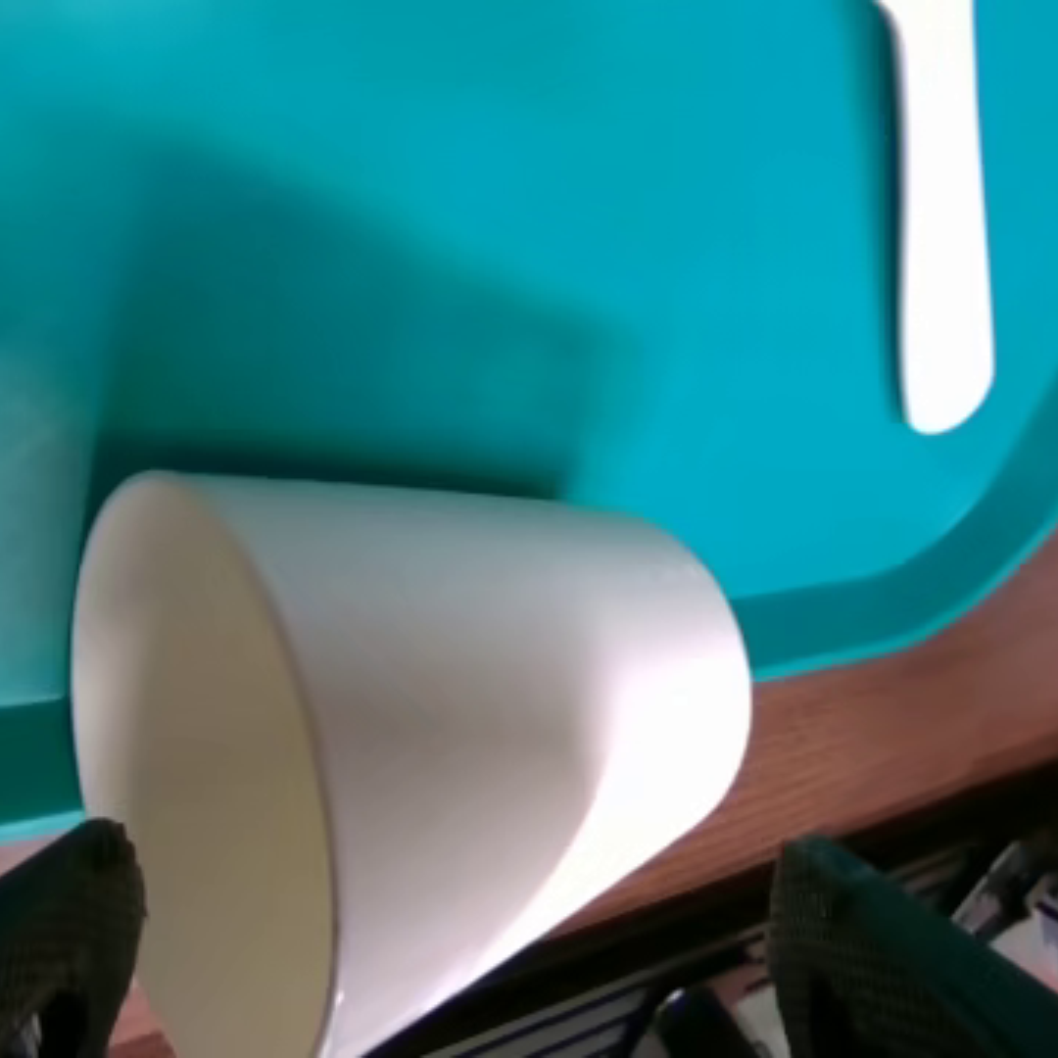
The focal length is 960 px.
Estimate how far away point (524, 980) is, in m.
0.29
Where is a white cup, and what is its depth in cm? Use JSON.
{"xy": [412, 680], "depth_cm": 9.4}
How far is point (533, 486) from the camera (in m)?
0.18
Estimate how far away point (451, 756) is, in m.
0.09
